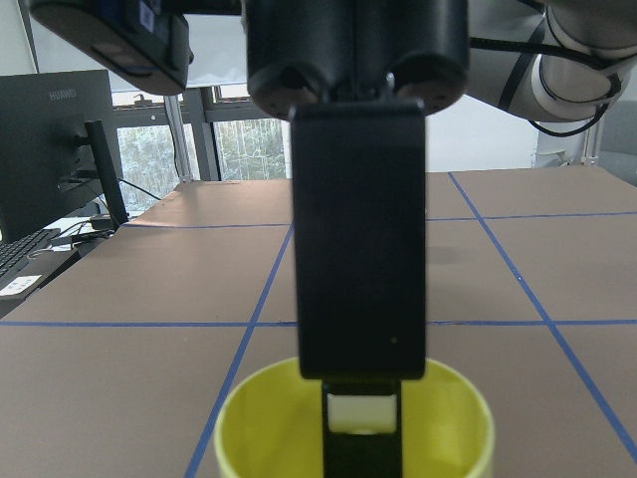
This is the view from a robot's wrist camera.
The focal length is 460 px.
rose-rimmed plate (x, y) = not in this picture
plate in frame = false
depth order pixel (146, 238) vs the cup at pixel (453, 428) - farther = pixel (146, 238)
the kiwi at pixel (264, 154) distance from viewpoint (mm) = can't see any kiwi
